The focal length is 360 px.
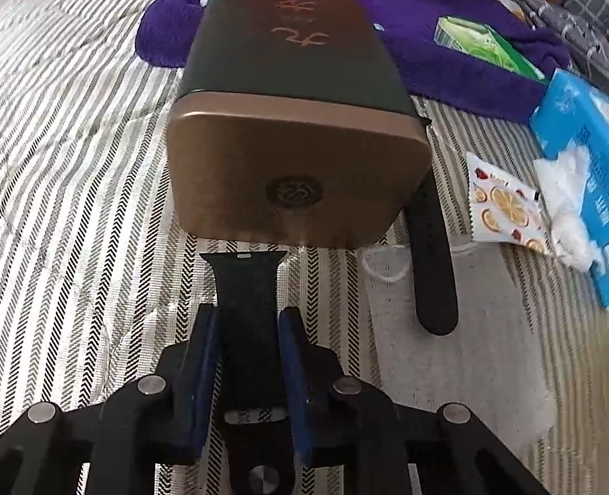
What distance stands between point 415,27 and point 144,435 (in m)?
0.340

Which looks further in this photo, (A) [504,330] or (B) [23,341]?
(A) [504,330]

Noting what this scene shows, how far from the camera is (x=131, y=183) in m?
0.145

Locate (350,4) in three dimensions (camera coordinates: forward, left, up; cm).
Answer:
(14.1, -2.6, 11.2)

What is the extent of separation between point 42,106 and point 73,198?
8.3 cm

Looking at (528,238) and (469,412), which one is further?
(528,238)

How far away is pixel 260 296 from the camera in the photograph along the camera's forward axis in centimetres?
12.9

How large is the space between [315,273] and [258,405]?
55 mm

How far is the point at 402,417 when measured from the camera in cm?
7.4

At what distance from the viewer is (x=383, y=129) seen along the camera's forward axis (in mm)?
96

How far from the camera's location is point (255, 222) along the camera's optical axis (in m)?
0.129

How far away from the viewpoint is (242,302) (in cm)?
12.7

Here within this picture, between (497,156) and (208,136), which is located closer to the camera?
(208,136)

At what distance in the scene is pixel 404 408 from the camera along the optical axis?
7.7 cm

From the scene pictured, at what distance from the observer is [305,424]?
70mm

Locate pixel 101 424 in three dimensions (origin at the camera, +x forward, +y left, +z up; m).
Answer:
(0.057, 0.038, -0.036)

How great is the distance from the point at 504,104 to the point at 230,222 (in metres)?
0.216

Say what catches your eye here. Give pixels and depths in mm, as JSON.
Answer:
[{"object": "dark box", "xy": [295, 123], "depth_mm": 91}, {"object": "black watch strap", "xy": [251, 334], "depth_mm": 120}]
